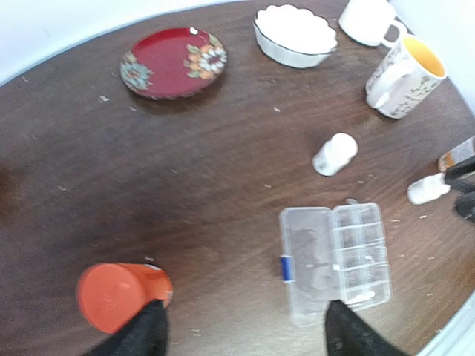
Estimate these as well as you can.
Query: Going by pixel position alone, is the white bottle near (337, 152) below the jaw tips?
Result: No.
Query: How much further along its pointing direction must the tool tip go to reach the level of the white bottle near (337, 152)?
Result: 0.191 m more.
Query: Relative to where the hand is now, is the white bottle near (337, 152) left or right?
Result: Right, no doubt.
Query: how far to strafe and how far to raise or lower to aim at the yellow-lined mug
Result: Move the gripper 0.218 m to the right and 0.120 m up.
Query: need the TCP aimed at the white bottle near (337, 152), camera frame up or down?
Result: Move up in the image.
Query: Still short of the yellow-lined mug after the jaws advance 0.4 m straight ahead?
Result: No.
